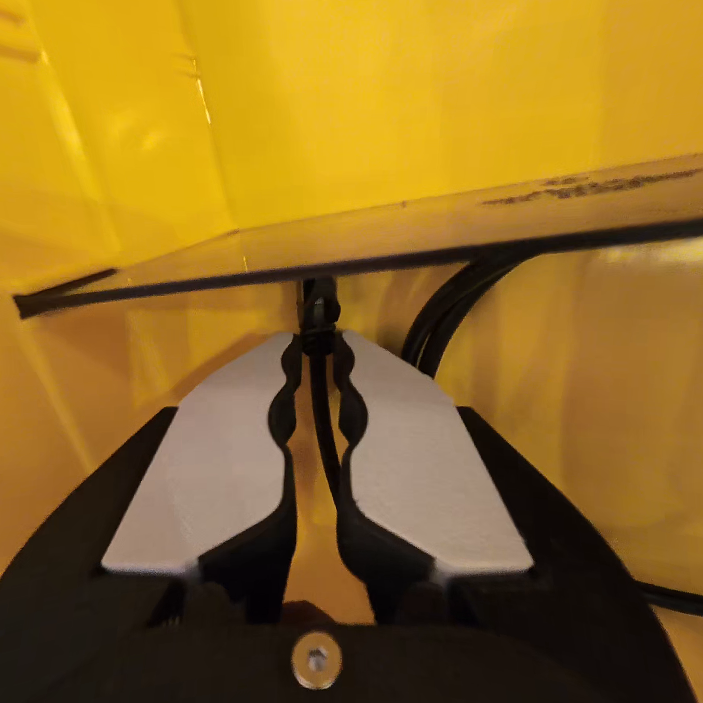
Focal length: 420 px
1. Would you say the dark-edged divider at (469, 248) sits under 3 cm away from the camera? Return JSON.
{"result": false}
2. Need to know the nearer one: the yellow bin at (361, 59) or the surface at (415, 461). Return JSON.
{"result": "surface at (415, 461)"}
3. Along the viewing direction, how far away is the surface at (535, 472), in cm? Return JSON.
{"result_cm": 7.9}
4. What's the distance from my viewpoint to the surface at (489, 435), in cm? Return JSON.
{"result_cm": 8.8}
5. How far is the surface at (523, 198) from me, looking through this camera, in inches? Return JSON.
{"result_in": 3.6}
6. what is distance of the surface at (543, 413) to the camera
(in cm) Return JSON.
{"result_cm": 14.2}
